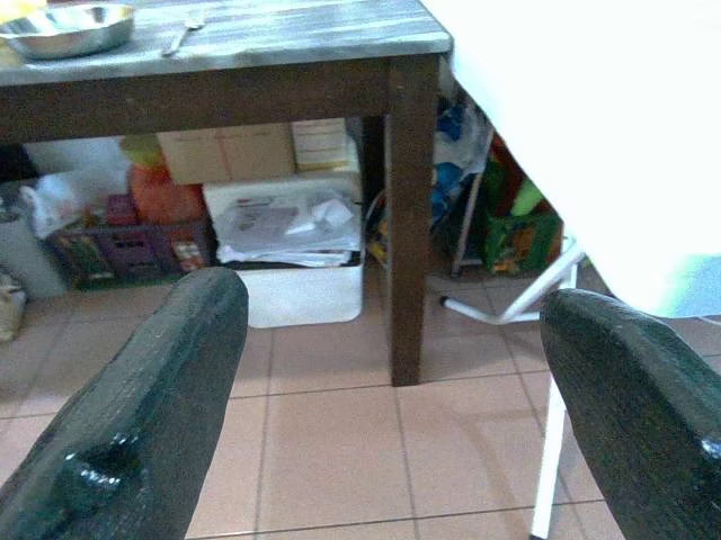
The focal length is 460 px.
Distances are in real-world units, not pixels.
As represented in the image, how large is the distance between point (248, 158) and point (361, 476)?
75.4 centimetres

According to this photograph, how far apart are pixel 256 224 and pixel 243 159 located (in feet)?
0.621

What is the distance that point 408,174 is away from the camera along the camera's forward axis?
25.93 inches

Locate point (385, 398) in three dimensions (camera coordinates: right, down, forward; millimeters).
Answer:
(42, 279, 980)

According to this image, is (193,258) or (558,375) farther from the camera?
(193,258)

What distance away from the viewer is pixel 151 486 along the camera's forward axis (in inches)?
2.41

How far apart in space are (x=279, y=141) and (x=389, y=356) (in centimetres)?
56.3

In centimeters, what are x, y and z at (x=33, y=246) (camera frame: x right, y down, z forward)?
(-84.5, -5.4, 115.7)

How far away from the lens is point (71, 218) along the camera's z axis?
118.3 centimetres

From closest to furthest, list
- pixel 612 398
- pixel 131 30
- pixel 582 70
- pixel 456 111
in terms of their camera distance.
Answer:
pixel 612 398, pixel 582 70, pixel 131 30, pixel 456 111

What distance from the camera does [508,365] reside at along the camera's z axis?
102.6cm

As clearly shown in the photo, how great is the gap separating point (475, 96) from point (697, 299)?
0.326m

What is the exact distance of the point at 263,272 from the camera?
1.004 metres

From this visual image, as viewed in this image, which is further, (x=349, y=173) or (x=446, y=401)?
(x=349, y=173)

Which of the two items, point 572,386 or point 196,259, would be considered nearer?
point 572,386

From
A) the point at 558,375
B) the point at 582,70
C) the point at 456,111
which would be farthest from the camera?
the point at 456,111

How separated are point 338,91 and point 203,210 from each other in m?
0.758

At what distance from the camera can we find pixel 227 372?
90 millimetres

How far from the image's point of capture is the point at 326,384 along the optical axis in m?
1.014

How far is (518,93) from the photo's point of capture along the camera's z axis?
1.249 feet

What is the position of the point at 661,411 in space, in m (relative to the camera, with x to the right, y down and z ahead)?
(0.041, 0.020, 0.064)

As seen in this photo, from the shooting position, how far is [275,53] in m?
0.517

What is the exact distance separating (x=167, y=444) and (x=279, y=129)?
3.554 feet
